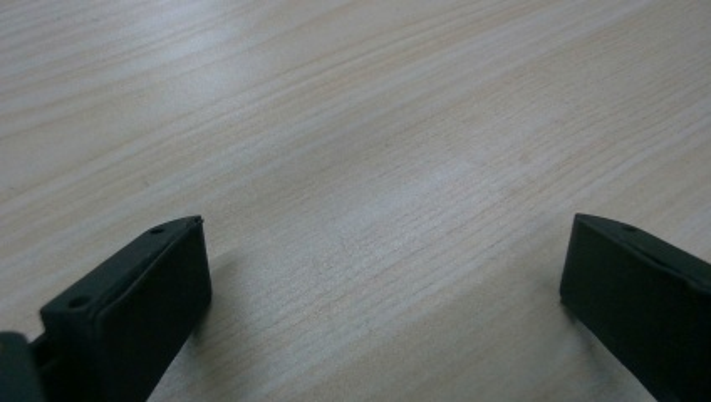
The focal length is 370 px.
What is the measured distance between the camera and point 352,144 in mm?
121

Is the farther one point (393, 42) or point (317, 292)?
point (393, 42)

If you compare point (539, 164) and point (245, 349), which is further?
point (539, 164)

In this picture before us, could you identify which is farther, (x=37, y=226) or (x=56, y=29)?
(x=56, y=29)

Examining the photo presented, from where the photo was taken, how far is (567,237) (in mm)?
107

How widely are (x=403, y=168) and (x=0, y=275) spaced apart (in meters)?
0.12

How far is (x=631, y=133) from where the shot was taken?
0.12 metres

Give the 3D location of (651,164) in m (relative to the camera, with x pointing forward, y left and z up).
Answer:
(0.118, -0.097, 0.012)

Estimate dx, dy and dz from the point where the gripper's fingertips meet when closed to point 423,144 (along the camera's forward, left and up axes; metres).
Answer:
(0.007, -0.013, 0.026)

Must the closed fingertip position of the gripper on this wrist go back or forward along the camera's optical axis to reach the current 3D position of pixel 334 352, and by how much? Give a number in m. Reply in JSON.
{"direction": "back", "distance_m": 0.022}

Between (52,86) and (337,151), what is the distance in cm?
10.8

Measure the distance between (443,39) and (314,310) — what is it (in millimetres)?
114

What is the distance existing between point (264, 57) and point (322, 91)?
0.03 meters

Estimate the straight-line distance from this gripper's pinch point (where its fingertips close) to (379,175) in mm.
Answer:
16

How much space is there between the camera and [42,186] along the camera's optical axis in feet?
0.37

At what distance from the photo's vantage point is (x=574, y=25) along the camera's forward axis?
0.15 metres

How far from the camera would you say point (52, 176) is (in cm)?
11.4

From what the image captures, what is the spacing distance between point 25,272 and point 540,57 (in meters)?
0.18

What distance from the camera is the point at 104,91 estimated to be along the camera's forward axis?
130 mm

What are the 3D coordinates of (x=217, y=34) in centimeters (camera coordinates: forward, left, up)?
(14.4, 5.5, 6.7)

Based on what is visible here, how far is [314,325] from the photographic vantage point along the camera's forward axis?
0.311 ft

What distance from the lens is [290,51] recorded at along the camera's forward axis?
140 mm

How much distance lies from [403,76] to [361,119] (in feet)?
0.09

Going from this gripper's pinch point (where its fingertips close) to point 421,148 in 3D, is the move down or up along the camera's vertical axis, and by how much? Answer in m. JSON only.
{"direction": "up", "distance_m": 0.025}

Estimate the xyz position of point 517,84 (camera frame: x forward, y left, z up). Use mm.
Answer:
(133, -59, 43)
